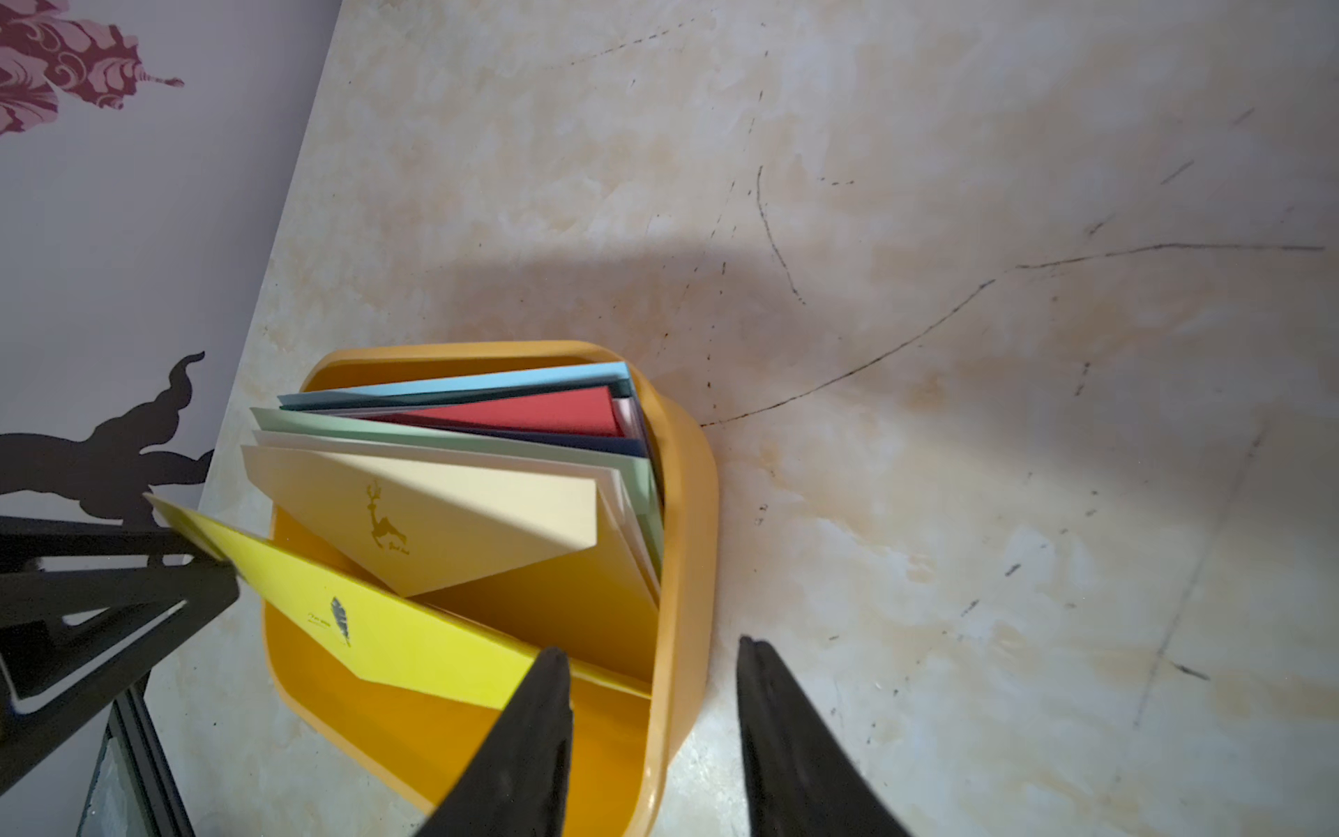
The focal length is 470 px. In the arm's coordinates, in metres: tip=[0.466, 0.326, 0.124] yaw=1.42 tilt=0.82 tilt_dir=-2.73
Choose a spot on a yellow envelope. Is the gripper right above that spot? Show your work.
Yellow envelope: at (390, 630)
Where the gripper would land: (787, 592)
Gap right in the image ~ -0.115 m
Gap up in the image ~ -0.010 m
Image right, in the arm's axes = (cos(yaw), sin(yaw)) = (cos(1.42), sin(1.42)) = (0.150, 0.989)
Image up, in the arm's axes = (-sin(yaw), cos(yaw)) = (-0.989, 0.150)
Move = gap right * image right + gap up * image up = -0.115 * (0.150, 0.989) + (-0.010) * (-0.989, 0.150) = (-0.007, -0.115) m
Target = tip + move = (0.466, 0.326) + (-0.007, -0.115) = (0.459, 0.211) m
Distance to move = sqrt((-0.007)**2 + (-0.115)**2) = 0.115 m
Lined up (within 0.02 m)? 0.115 >= 0.02, so no
